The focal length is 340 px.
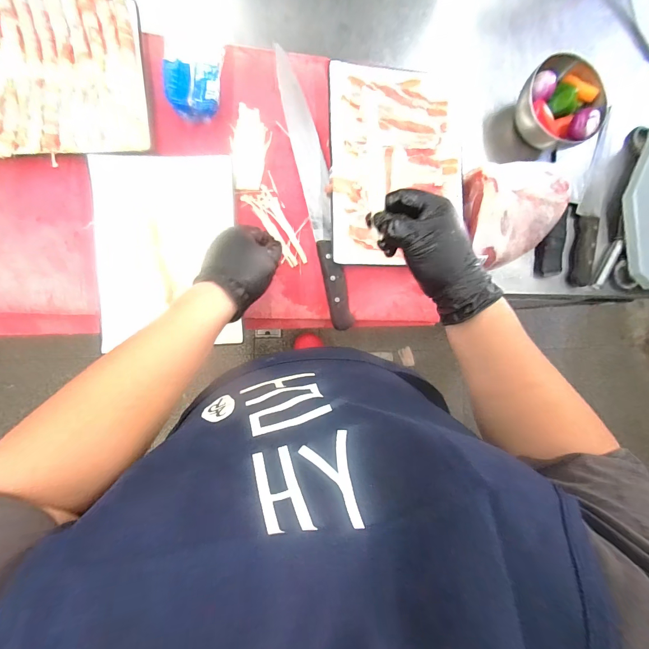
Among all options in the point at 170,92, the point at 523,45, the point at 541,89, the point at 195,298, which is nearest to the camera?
the point at 195,298

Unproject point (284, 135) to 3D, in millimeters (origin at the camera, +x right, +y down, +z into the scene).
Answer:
(-59, -277, 501)

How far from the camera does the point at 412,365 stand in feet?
4.43

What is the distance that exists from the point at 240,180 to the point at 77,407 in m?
0.36

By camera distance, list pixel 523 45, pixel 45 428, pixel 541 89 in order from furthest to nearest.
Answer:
pixel 523 45, pixel 541 89, pixel 45 428

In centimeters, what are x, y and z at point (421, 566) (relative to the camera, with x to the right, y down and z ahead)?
(5.2, 13.1, 18.5)

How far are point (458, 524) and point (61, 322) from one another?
20.54 inches

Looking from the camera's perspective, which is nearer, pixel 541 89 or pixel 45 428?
pixel 45 428

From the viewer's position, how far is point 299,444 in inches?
10.47

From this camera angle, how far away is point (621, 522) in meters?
0.22

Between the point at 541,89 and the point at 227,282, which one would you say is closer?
the point at 227,282

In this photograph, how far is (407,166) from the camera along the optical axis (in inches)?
20.04

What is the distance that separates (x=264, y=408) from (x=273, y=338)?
994 mm

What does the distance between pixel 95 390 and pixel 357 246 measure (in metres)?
0.36

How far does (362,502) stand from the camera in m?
0.22

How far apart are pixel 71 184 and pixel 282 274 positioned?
0.30 metres

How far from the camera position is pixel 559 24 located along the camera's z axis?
0.64m

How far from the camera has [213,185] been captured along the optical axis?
0.48 metres

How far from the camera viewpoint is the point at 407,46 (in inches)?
23.19

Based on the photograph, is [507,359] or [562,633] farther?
[507,359]

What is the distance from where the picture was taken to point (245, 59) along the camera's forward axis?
501mm

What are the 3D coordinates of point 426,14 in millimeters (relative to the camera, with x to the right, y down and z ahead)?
(175, -533, 588)

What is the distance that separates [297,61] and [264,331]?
0.89 meters
